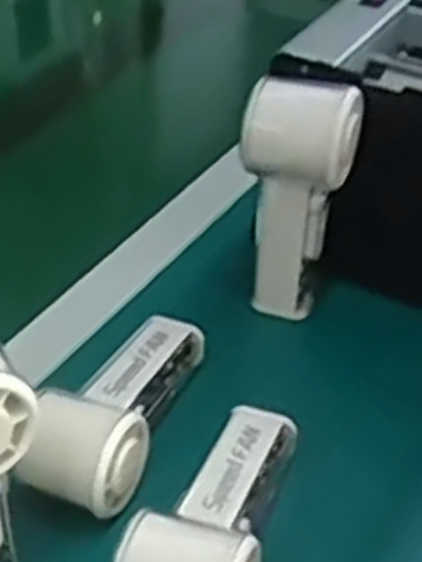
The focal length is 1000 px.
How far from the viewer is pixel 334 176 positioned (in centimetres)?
58.8

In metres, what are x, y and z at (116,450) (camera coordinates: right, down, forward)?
(-0.048, 0.086, 0.501)

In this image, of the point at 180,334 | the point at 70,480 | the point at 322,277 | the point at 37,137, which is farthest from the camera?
the point at 37,137

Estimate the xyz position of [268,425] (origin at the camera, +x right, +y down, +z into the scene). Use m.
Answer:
(0.031, 0.078, 0.542)

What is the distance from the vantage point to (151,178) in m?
1.668

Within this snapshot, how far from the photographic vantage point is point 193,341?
0.605 m

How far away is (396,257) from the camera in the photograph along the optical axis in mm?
671

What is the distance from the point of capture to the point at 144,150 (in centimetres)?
163.6

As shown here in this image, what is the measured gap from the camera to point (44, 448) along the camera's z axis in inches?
20.17

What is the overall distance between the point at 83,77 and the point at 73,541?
43.09 inches

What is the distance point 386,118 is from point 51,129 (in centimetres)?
103.8

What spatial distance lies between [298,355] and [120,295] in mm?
127

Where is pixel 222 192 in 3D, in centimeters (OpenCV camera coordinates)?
(0.7, -5.3, 63.1)

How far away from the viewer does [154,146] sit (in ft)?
5.391

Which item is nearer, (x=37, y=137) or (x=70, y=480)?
(x=70, y=480)

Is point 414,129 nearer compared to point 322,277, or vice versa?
point 414,129

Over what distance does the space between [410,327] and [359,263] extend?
5.4 cm

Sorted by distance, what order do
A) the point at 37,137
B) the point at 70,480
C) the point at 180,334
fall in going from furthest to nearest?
the point at 37,137
the point at 180,334
the point at 70,480

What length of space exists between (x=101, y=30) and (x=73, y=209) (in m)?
0.370

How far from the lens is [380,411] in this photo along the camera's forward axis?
62.2 centimetres

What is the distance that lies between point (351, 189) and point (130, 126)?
3.203 feet

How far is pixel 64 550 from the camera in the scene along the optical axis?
50.4 centimetres

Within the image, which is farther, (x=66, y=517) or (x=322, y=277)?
(x=322, y=277)
